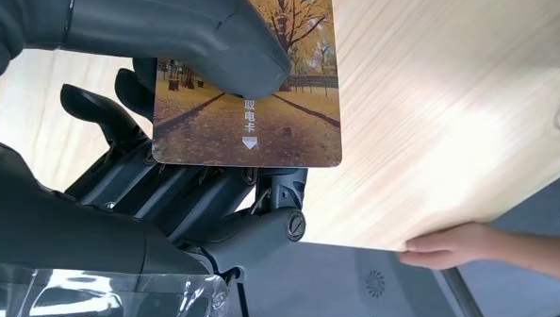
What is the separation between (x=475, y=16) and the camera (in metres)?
0.287

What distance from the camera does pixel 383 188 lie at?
0.473m

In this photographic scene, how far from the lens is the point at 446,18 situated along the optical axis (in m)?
0.284

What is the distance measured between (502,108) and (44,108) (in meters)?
0.381

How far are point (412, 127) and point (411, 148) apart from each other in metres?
0.037

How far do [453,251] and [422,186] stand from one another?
0.648 feet

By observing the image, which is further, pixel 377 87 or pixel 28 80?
pixel 377 87

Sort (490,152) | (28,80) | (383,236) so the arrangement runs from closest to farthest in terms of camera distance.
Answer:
1. (28,80)
2. (490,152)
3. (383,236)

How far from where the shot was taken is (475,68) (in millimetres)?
332

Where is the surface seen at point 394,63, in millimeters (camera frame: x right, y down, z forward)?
(86, -71, 312)

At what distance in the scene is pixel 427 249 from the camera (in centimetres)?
63.7

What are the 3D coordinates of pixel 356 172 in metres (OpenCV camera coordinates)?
(0.078, 0.013, 0.431)

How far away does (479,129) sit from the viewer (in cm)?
41.1

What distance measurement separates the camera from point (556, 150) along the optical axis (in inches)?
19.12

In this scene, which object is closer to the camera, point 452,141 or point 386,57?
point 386,57

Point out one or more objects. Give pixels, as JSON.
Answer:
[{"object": "card", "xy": [309, 48]}]

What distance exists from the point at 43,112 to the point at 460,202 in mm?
490

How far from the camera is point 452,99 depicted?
36.1 cm
